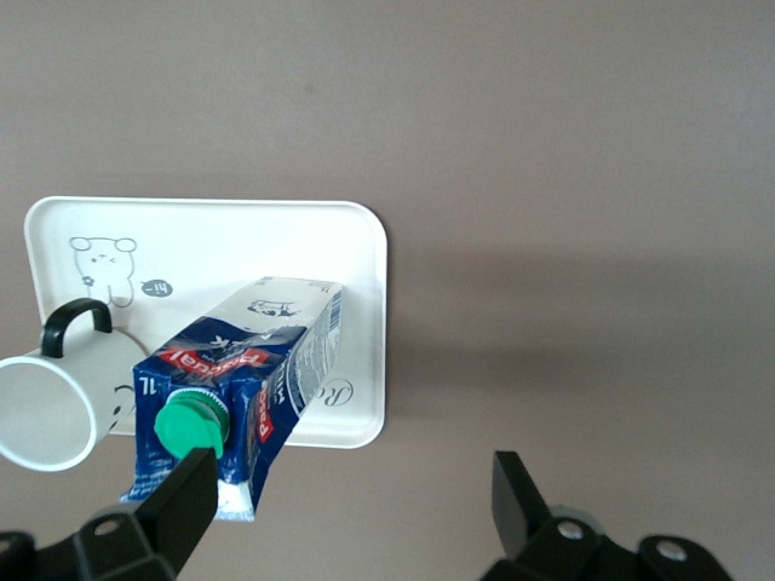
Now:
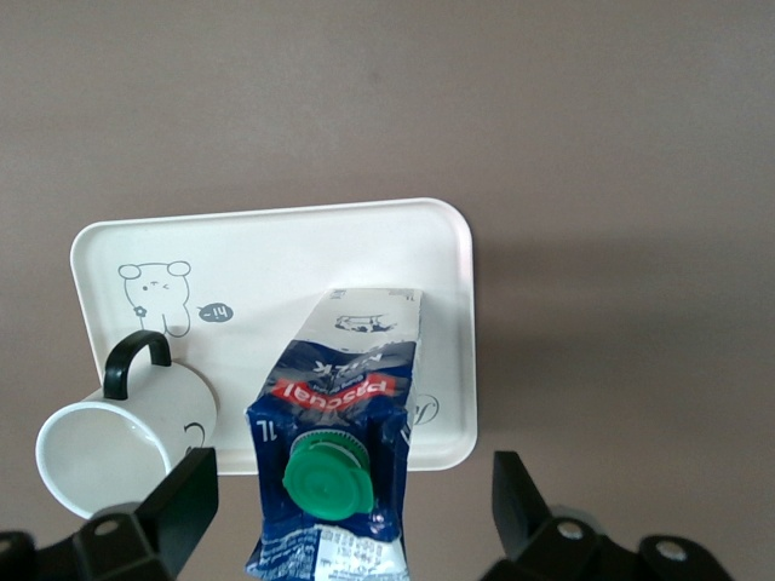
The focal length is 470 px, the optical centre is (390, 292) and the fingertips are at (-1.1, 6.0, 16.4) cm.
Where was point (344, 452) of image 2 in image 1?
[204, 407]
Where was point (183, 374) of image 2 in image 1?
[122, 341]
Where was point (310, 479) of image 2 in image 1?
[175, 427]
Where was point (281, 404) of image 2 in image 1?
[164, 366]
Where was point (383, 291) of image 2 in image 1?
[305, 281]
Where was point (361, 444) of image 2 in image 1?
[222, 403]
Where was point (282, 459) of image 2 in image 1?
[157, 410]
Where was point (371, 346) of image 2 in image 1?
[269, 328]
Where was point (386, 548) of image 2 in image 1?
[234, 490]
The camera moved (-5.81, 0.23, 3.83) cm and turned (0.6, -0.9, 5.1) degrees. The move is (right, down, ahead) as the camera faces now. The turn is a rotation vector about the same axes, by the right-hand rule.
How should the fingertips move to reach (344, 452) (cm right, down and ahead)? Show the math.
Same point in image 1: (204, 407)
Lens distortion: small
Corrected for the turn = (204, 407) rotated by (-0.6, 0.9, -5.1) degrees = (223, 427)
Shift in x = 223 - 344 = -121 px
Pixels from centre = 223 - 390 = -167 px
Depth = (focal length * move right - pixels from centre * move ahead) / shift = (470 * (-5.81) - (-167) * 3.83) / (-121) = (-2730.7 - (-639.61)) / (-121) = -2091.09 / (-121) = 17.3 cm
Right of the camera = (x - centre x) * depth / focal length = (344 - 390) * 17.3 / 470 = -1.7 cm
Down from the camera = (y - centre y) * depth / focal length = (452 - 292) * 17.3 / 470 = 5.9 cm
From the fingertips = (right, down, depth) - fingertips = (-1.7, 5.9, 17.3) - (-1.1, 6.0, 16.4) = (-0.6, -0.1, 0.9) cm
Between the fingers? maybe
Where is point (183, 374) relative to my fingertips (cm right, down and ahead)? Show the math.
Same point in image 1: (122, 341)
Lens distortion: small
Corrected for the turn = (122, 341) rotated by (-0.6, 0.9, -5.1) degrees = (137, 369)
Shift in x = 137 - 183 = -46 px
Pixels from centre = 137 - 390 = -253 px
Depth = (focal length * move right - pixels from centre * move ahead) / shift = (470 * (-5.81) - (-253) * 3.83) / (-46) = (-2730.7 - (-968.99)) / (-46) = -1761.71 / (-46) = 38.3 cm
Right of the camera ≈ -17.0 cm
Down from the camera ≈ 6.8 cm
From the fingertips = (right, down, depth) - fingertips = (-17.0, 6.8, 38.3) - (-1.1, 6.0, 16.4) = (-15.9, 0.8, 21.9) cm
Between the fingers? no
